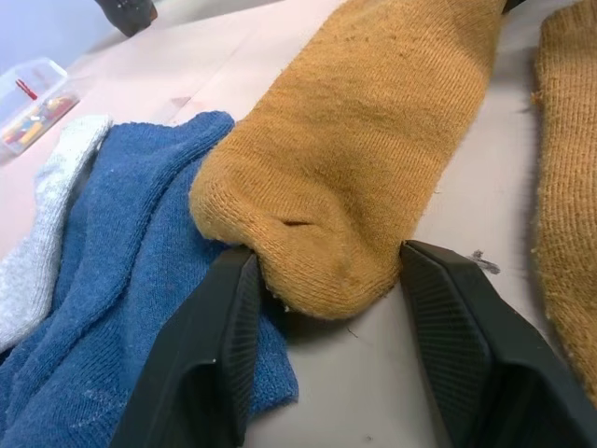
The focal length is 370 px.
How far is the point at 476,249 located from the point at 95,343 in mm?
115

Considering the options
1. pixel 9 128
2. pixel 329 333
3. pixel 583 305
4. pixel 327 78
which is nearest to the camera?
pixel 583 305

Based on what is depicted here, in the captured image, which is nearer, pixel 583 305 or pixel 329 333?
pixel 583 305

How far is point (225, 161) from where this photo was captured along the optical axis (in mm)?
115

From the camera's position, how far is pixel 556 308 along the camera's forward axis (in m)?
0.072

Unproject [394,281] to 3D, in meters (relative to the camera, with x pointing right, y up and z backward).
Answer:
(0.027, -0.015, -0.102)

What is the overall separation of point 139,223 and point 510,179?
0.127 meters

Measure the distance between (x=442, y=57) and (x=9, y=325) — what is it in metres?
0.201

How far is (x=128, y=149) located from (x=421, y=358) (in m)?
0.153

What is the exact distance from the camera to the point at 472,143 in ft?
0.405

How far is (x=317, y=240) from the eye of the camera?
0.326 ft

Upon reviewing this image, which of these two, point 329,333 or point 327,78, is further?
point 327,78

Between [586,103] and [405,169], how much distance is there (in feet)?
0.176

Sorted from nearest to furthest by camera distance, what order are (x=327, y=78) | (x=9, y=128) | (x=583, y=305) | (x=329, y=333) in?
(x=583, y=305) < (x=329, y=333) < (x=327, y=78) < (x=9, y=128)

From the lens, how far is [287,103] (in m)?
0.131

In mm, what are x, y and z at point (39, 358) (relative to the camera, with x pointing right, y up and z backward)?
(-84, -42, -117)

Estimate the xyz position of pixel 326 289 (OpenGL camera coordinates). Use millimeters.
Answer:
(7, -15, -91)

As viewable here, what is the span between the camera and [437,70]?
5.07 inches

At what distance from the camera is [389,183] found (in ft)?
0.366

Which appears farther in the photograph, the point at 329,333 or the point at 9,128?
the point at 9,128

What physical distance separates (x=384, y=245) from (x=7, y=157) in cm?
42.9

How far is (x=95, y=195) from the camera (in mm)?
150

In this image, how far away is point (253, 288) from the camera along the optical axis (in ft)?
0.284
